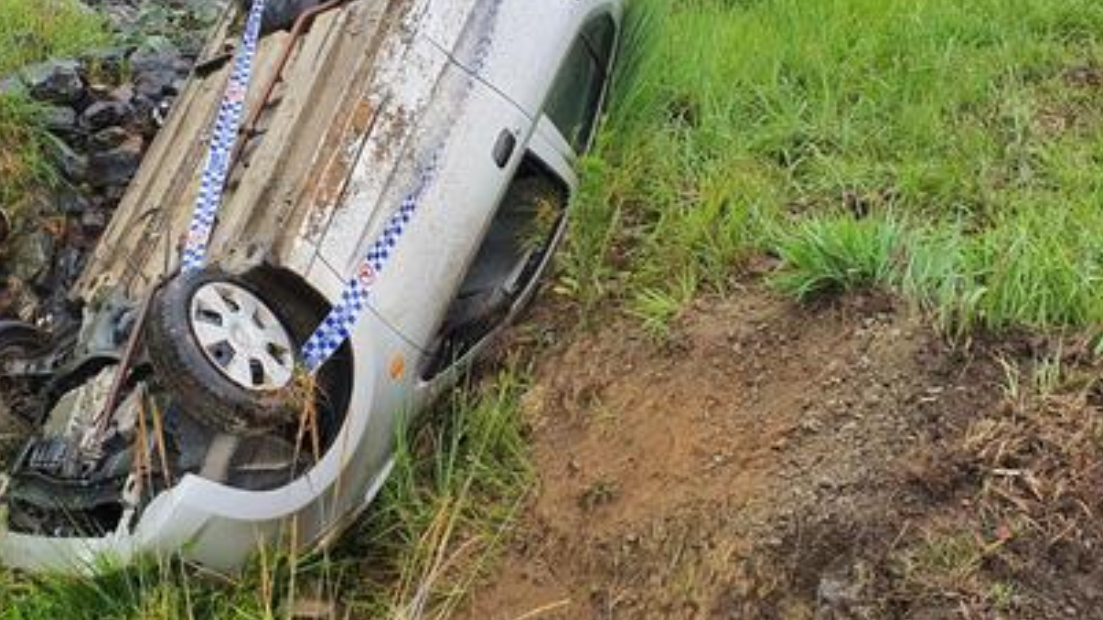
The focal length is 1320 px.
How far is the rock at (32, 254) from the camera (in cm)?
451.6
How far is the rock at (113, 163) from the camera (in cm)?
492.2
